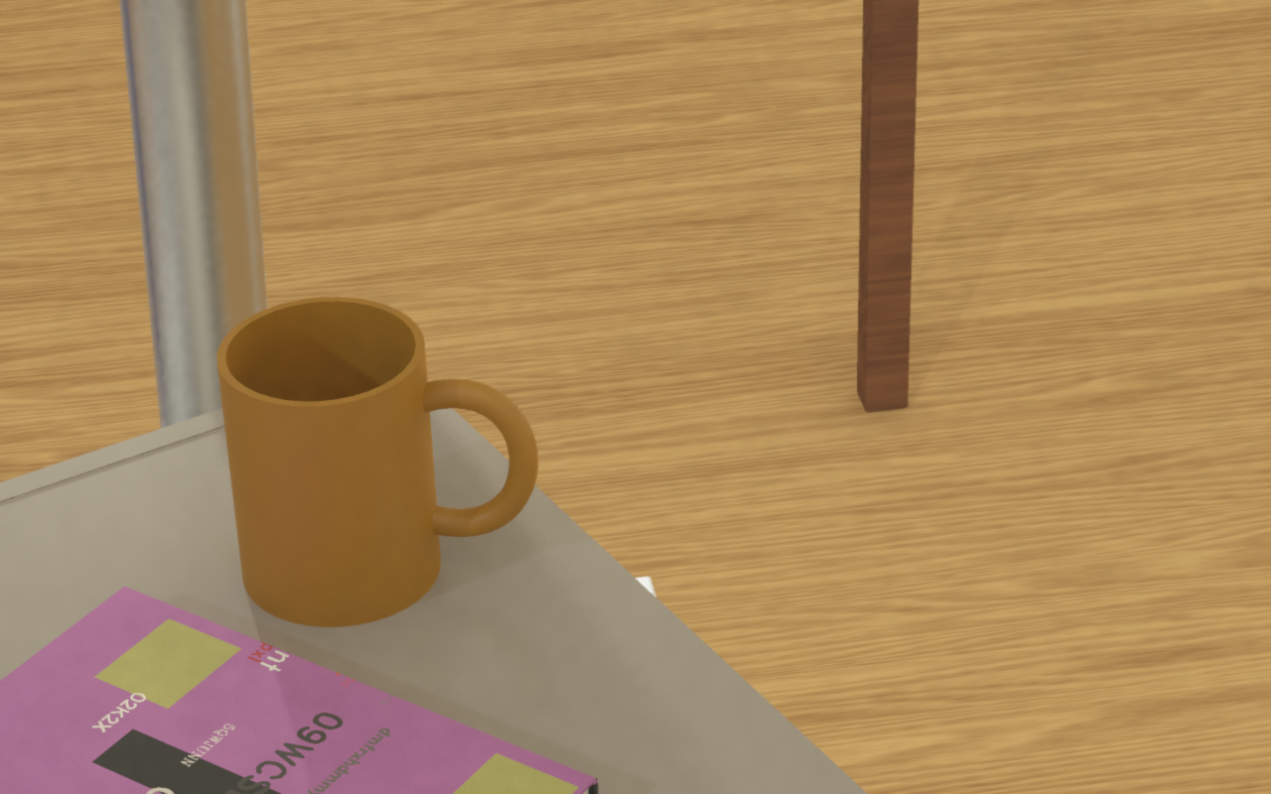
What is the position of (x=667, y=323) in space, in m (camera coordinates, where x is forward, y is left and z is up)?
(3.850, -0.041, 0.094)

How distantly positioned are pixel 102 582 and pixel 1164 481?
2.594 meters

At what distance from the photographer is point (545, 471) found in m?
3.573

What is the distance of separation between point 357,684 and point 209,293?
35.2 cm

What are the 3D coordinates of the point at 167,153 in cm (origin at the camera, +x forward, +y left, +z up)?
(125.5, 19.4, 10.1)

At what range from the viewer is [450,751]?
3.122 feet

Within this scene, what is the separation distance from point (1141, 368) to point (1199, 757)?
74.8cm

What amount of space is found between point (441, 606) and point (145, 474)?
0.464 feet

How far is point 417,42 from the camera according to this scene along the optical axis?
455.1 cm

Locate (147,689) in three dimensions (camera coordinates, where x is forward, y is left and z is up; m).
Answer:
(0.982, 0.158, -0.095)

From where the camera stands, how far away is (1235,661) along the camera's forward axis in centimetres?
323.5

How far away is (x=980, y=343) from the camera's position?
3.788 m

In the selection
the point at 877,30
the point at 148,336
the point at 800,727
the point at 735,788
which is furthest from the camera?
the point at 148,336

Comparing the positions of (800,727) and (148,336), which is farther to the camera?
(148,336)

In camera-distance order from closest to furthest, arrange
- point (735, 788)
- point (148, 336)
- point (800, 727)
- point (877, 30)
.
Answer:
point (735, 788), point (800, 727), point (877, 30), point (148, 336)

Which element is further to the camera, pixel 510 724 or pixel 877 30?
pixel 877 30

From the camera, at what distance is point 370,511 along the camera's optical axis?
1.008 metres

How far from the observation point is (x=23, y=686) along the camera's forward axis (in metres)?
0.985

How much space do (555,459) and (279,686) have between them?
8.574 feet

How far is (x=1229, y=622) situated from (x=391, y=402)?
242.4 cm

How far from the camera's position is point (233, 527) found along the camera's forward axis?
3.545ft

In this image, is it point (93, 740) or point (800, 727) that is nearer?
point (93, 740)

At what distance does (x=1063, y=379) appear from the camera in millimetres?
3713
